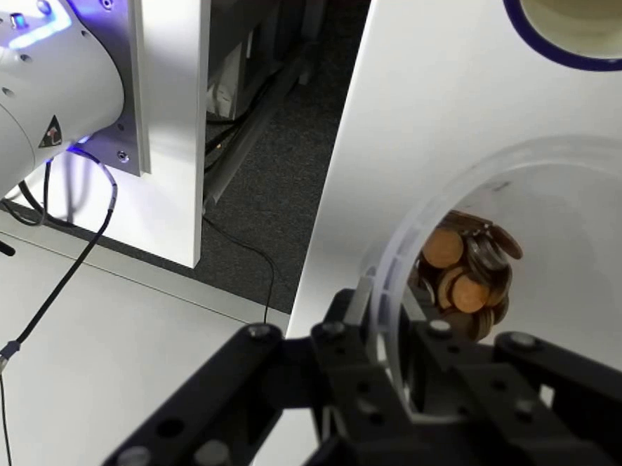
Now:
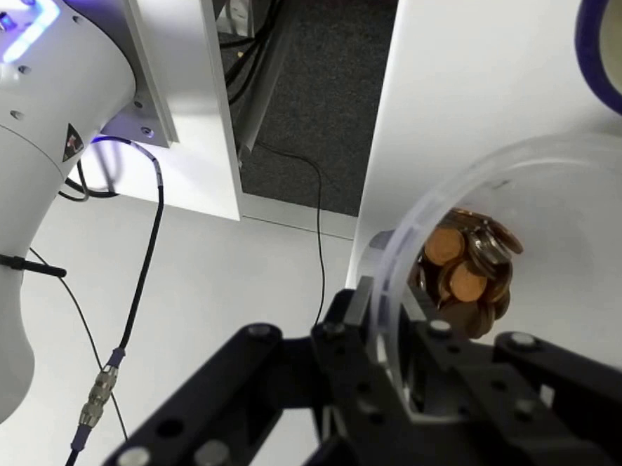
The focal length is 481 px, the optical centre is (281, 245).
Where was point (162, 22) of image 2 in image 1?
[161, 50]
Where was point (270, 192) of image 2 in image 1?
[222, 283]
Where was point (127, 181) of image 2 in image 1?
[86, 212]
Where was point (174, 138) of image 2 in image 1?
[146, 168]
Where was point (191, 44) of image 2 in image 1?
[183, 76]
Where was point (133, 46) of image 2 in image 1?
[130, 68]
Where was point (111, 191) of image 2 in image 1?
[68, 221]
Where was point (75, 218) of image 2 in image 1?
[15, 278]
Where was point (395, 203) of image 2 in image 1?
[348, 214]
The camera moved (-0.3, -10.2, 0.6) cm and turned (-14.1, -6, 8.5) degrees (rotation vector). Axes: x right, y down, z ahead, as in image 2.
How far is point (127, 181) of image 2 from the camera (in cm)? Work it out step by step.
In image 1: (86, 212)
Lens distortion: small
With the camera's turn undone = (86, 212) rotated by (14.1, 6, -8.5) degrees = (124, 119)
Parallax in y = 119 - 181 = -62 px
Pixels from centre = 119 - 245 = -126 px
Depth = (focal length * move down - pixels from centre * move ahead) / parallax = (481 * (-10.2) - (-126) * 0.6) / (-62) = (-4906.2 - (-75.6)) / (-62) = -4830.6 / (-62) = 77.9 cm
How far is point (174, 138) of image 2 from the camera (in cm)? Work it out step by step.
In image 1: (146, 168)
Lens distortion: small
With the camera's turn undone = (146, 168) rotated by (14.1, 6, -8.5) degrees = (173, 62)
Parallax in y = 62 - 138 = -76 px
Pixels from centre = 62 - 245 = -183 px
Depth = (focal length * move down - pixels from centre * move ahead) / parallax = (481 * (-10.2) - (-183) * 0.6) / (-76) = (-4906.2 - (-109.8)) / (-76) = -4796.4 / (-76) = 63.1 cm
